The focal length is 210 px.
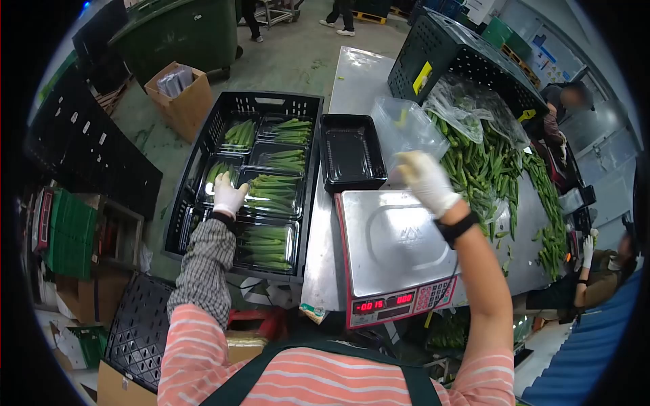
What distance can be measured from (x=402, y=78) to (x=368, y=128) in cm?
32.4

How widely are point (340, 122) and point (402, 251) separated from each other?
394 millimetres

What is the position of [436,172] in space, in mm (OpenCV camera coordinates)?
(170, -53, 308)

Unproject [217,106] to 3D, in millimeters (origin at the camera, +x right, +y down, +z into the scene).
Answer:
(-405, -348, 590)

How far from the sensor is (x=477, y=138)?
1.612 ft

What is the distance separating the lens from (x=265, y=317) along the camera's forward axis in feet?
3.221

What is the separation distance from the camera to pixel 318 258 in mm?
486

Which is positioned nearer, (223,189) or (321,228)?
(223,189)

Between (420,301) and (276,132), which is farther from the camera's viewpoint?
(276,132)

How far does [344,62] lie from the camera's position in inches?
30.27

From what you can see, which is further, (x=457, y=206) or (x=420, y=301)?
(x=420, y=301)

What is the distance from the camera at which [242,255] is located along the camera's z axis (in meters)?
0.530

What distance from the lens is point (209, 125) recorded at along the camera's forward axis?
578 mm

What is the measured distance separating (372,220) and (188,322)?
15.12 inches

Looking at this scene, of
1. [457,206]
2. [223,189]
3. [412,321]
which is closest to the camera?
[457,206]

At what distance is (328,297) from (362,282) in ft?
0.403

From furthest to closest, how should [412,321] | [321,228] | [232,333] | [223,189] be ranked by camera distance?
[412,321] > [232,333] > [321,228] > [223,189]

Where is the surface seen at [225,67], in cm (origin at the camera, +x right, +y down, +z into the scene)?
(-106.0, -135.6, 150.5)

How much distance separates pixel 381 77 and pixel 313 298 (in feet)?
2.855

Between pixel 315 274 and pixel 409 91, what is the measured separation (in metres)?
0.645

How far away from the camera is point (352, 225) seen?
1.345ft

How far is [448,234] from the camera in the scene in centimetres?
29.9

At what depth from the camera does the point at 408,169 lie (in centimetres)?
33.0
